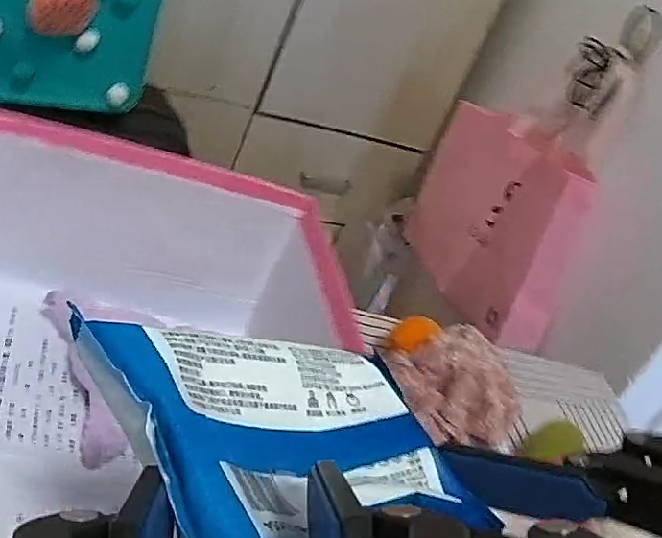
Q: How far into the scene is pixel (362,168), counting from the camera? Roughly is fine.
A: 52 inches
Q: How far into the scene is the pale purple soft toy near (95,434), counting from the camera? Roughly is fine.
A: 13 inches
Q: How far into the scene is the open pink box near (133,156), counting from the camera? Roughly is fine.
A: 15 inches
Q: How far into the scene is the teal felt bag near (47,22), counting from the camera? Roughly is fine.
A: 30 inches
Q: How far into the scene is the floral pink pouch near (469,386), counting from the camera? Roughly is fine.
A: 17 inches
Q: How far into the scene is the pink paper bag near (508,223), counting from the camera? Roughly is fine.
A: 38 inches
